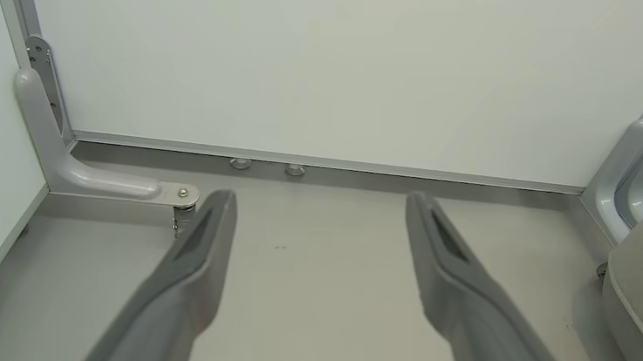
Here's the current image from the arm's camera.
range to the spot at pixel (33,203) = 530 mm
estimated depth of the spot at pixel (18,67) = 453 mm
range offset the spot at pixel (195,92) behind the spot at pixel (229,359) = 107 mm
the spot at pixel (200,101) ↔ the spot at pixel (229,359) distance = 360 mm
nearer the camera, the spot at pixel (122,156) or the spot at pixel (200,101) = the spot at pixel (200,101)
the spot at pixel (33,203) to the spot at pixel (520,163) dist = 741 mm
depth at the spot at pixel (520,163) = 741 mm
